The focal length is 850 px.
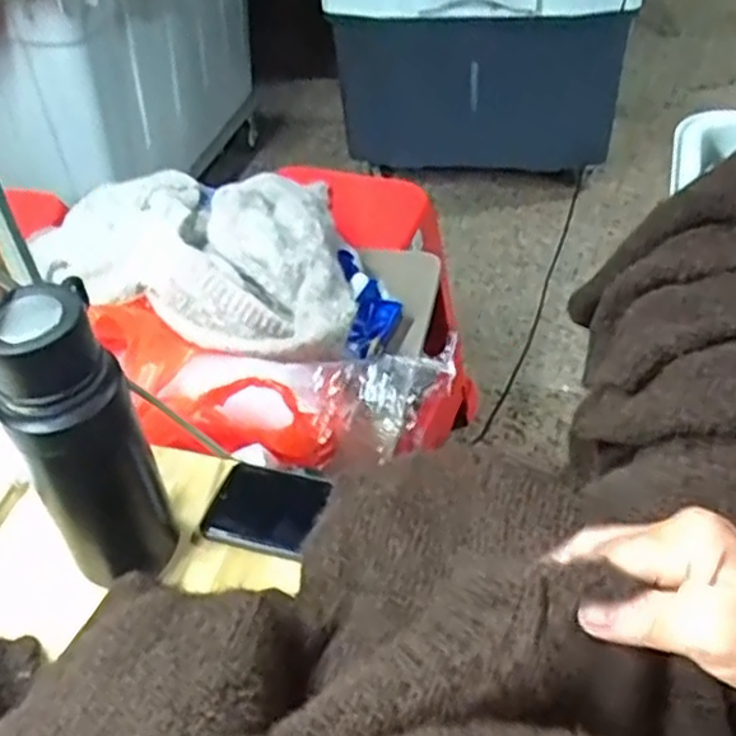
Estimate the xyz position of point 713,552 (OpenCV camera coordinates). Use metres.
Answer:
(0.132, 0.070, 0.327)

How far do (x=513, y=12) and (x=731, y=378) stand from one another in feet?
4.936

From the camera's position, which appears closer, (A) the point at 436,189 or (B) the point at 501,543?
(B) the point at 501,543

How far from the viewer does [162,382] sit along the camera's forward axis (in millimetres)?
865

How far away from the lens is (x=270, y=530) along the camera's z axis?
67.8 cm

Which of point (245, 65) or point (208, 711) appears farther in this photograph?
point (245, 65)

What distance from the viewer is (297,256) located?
96.6 centimetres

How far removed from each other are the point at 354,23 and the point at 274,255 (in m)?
1.375

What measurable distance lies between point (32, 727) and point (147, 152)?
4.853 ft

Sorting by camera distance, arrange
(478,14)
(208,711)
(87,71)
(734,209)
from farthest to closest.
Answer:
(478,14) > (87,71) > (734,209) > (208,711)

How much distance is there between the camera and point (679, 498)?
23.34 inches

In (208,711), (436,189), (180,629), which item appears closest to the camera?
(208,711)

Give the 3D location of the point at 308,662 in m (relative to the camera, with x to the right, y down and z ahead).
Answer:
(-0.038, 0.187, 0.541)

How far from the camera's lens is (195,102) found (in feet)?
6.132

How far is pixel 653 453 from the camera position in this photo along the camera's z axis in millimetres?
657

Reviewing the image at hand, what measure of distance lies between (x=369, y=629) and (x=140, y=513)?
7.89 inches

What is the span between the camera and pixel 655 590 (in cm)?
33.6

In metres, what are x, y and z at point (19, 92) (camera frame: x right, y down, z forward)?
(-0.657, -0.520, 1.587)

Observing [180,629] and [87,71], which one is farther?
[87,71]

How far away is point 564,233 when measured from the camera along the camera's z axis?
6.383 feet

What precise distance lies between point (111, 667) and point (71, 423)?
6.12 inches

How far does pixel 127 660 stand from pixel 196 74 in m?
1.618

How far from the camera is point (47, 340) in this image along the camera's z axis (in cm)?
51.2
